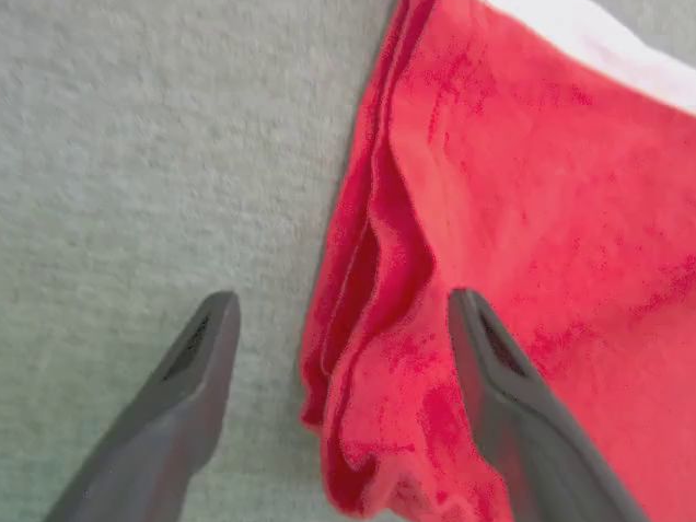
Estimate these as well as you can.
z offset the spot at pixel (515, 310) from the spot at pixel (395, 217) - 2.6 cm.
z offset the spot at pixel (624, 149) from the spot at pixel (413, 274) - 4.6 cm.
z offset the spot at pixel (677, 79) from the spot at pixel (242, 498) - 7.0 cm.
the spot at pixel (614, 417) camera range - 16.4 cm.
